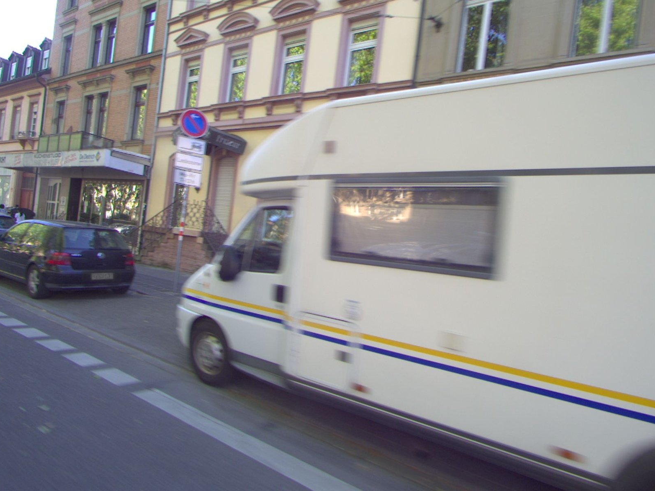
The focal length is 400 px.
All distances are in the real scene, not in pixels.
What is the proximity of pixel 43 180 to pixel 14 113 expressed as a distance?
19.8 ft

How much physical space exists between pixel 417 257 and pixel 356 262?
0.47m

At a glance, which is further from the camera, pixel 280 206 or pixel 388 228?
pixel 280 206

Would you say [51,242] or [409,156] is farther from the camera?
[51,242]

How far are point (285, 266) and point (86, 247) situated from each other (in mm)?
5677

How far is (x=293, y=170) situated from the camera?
11.5 ft

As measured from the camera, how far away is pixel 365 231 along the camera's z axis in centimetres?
312

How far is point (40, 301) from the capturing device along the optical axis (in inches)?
289

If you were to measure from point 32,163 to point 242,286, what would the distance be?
62.8 feet

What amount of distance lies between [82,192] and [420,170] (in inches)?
808

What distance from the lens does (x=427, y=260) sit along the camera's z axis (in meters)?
2.81

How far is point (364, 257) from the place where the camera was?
3057 mm

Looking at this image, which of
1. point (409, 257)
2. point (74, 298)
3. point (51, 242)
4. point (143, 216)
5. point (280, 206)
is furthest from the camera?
point (143, 216)

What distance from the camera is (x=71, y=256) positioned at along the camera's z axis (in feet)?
24.2

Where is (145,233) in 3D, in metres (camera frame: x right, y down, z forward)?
(-7.20, -0.48, 16.20)

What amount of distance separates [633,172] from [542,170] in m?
0.44

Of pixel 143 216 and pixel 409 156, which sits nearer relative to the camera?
pixel 409 156

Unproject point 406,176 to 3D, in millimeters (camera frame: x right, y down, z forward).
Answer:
(559, -465, 2829)

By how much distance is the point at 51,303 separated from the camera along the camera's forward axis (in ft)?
23.9

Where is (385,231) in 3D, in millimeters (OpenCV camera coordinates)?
(437, -99, 3030)

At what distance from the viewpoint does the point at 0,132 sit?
2625 centimetres

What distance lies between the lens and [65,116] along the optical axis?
2087 cm

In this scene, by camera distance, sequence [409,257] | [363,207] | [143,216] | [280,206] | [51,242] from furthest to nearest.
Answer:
[143,216]
[51,242]
[280,206]
[363,207]
[409,257]
